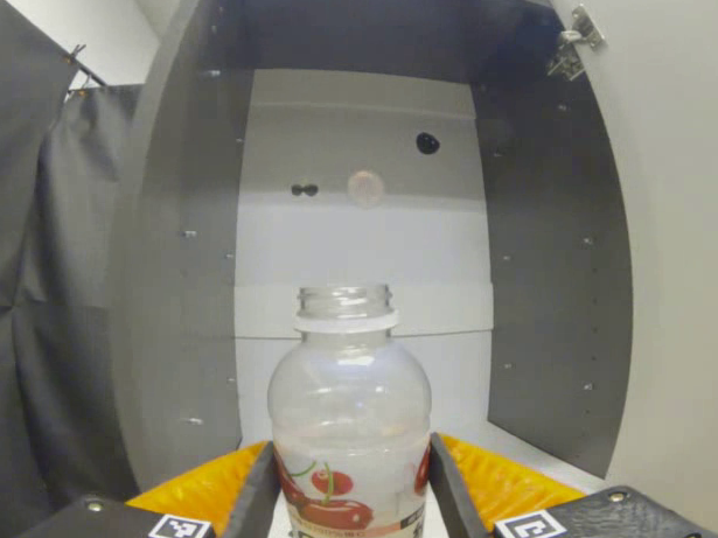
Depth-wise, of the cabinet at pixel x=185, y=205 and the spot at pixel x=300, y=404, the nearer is the spot at pixel x=300, y=404.
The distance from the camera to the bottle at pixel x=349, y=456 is eleven centimetres.
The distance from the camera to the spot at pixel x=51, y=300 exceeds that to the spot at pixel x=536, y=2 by forty-four centimetres.
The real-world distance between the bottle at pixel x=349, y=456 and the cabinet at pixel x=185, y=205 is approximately twenty-four centimetres.
